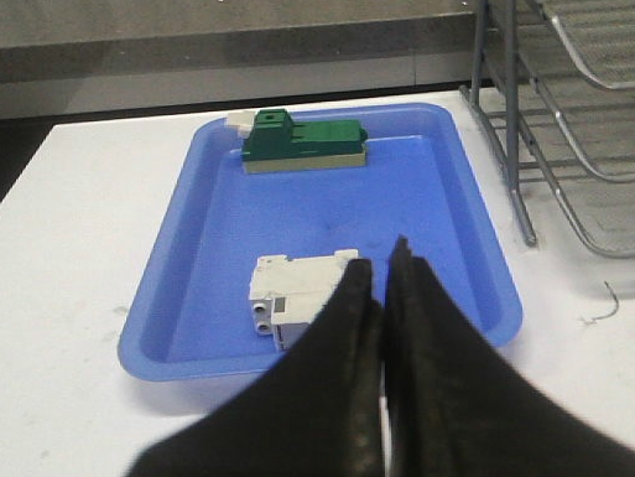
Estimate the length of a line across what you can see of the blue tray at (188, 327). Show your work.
Physical size ≈ 25.6 cm
Edge pixels: (151, 254), (489, 224)
Size in pixels = √((489 − 151)² + (254 − 224)²) = 339 px
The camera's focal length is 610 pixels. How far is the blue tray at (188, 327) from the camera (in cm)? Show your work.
Distance from the camera = focal length × physical size ÷ size in pixels = 610 × 25.6 ÷ 339 = 46.1 cm
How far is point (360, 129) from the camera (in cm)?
59.9
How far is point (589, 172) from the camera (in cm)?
40.0
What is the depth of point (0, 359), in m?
0.417
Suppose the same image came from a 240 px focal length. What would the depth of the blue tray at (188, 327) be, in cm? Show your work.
Distance from the camera = focal length × physical size ÷ size in pixels = 240 × 25.6 ÷ 339 = 18.1 cm
